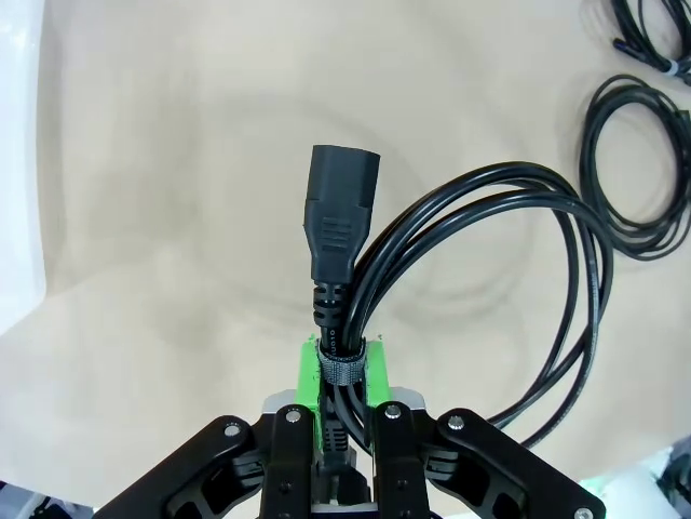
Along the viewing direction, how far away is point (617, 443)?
Around 32.4 centimeters.
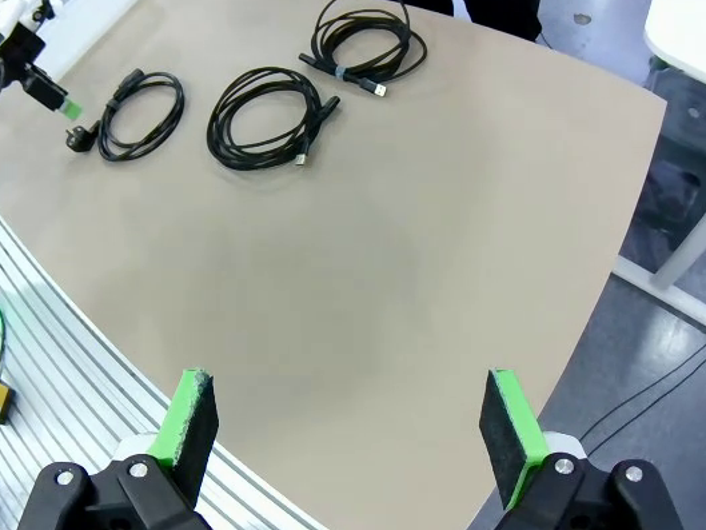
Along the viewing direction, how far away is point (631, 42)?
Around 159.2 centimeters.
